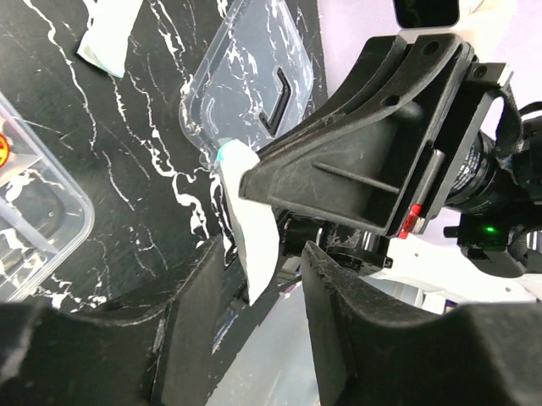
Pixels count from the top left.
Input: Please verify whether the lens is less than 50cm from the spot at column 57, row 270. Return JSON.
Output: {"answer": true}
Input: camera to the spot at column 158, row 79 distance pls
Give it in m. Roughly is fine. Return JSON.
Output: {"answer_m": 0.28}
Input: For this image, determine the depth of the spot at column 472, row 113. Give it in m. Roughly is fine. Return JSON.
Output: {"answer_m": 0.16}
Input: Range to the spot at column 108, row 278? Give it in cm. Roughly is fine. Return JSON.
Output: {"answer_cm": 26}
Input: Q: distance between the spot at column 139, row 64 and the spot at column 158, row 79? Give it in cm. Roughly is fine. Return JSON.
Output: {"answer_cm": 2}
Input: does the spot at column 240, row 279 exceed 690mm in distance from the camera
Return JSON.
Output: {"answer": false}
